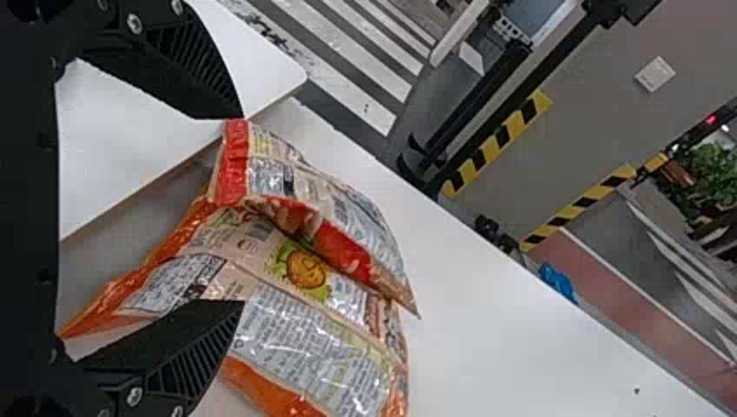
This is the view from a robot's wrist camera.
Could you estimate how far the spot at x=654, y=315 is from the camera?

Approx. 128.8 inches

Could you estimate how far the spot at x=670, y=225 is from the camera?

Approx. 251.8 inches

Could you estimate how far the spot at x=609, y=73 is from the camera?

Approx. 72.1 inches

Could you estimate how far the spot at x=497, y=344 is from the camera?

Approx. 18.2 inches

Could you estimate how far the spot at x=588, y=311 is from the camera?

Approx. 99.2 inches

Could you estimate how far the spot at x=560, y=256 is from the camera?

Approx. 113.4 inches

